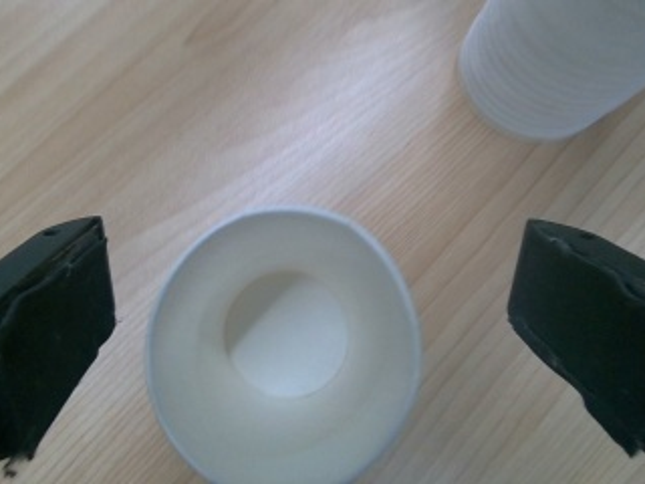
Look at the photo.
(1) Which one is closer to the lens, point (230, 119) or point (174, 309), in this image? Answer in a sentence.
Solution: In this photo, of point (230, 119) and point (174, 309), the one closer to the camera is point (174, 309).
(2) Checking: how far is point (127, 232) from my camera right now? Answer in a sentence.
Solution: The camera sees point (127, 232) at a depth of 191mm.
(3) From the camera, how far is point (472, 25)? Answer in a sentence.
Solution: The distance from the camera to point (472, 25) is 221mm.
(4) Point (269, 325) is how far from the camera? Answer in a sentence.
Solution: Point (269, 325) sits 188mm from the camera.
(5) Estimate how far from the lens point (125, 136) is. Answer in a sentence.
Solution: The distance between the lens and point (125, 136) is 198mm.
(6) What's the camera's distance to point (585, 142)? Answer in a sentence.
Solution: The distance between the camera and point (585, 142) comes out to 213mm.
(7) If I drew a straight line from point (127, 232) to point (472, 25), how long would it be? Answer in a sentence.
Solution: The real-world distance between point (127, 232) and point (472, 25) is approximately 194mm.
